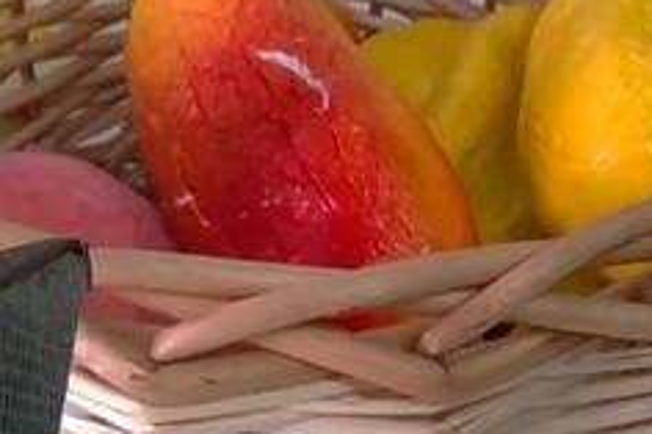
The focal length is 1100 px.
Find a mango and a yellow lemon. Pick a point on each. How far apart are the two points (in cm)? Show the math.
Mango: pixel (288, 156), depth: about 19.7 cm
Yellow lemon: pixel (645, 98), depth: about 19.6 cm
Gap across the image: about 6.5 cm
Depth gap = 19.7 - 19.6 = 0.1 cm
Straight-line distance = sqrt(gap across the image^2 + depth gap^2) = sqrt(6.5^2 + 0.1^2) = 6.5 cm
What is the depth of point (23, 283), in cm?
8.9
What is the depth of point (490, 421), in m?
0.14
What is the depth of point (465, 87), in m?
0.24
